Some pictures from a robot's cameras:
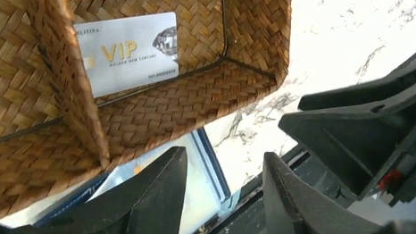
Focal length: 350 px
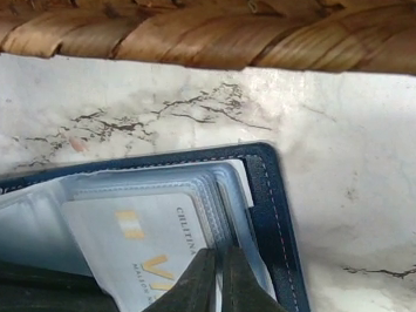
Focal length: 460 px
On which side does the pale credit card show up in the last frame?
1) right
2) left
2
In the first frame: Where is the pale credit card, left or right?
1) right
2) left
2
